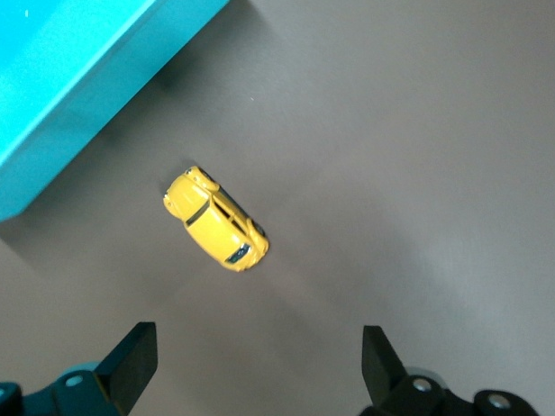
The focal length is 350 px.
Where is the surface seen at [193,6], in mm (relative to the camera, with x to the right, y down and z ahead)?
(-60, -144, 251)

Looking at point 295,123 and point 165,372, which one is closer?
point 295,123

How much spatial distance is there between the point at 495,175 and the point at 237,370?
317mm

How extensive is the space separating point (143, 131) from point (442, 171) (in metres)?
0.273

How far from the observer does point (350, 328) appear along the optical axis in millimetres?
347

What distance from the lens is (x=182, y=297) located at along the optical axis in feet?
1.157

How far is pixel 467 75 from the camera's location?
0.291 meters

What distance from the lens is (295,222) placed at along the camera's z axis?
1.079ft

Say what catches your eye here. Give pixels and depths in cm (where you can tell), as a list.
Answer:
- car [216, 230]: 30.0 cm
- bin [63, 83]

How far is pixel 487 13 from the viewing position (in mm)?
281

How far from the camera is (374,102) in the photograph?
0.987 feet

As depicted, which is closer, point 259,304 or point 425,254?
point 425,254

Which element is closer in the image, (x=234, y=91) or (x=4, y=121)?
(x=234, y=91)

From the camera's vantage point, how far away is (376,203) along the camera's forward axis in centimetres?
32.0

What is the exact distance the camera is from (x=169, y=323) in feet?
1.180

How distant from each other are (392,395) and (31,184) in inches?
13.01

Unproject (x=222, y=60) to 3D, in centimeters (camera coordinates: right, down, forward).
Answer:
(-4.7, -12.7, 30.3)

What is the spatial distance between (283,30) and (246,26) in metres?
0.031
